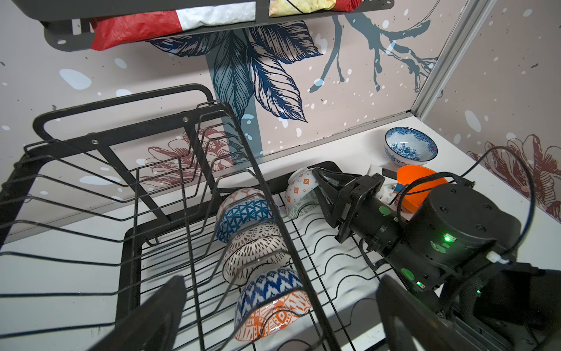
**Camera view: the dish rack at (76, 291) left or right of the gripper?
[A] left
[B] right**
A

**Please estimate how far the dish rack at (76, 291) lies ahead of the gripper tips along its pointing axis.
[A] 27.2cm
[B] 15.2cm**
B

